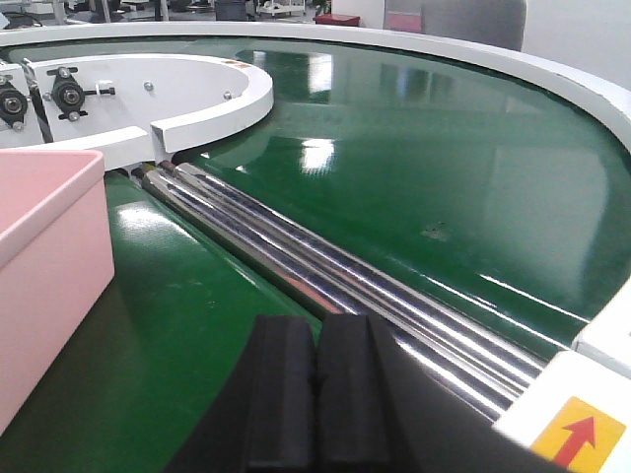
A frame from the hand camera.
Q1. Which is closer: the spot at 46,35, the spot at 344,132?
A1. The spot at 344,132

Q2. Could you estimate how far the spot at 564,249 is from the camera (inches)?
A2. Around 17.0 inches

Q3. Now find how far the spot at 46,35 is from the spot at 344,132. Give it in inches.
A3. Around 43.5 inches

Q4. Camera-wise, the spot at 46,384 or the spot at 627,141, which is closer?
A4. The spot at 46,384

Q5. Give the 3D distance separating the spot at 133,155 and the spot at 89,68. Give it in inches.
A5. Around 21.0 inches

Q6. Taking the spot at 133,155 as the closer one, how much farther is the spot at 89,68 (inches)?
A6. Around 16.4 inches

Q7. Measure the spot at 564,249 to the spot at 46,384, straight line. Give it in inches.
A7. Around 16.3 inches

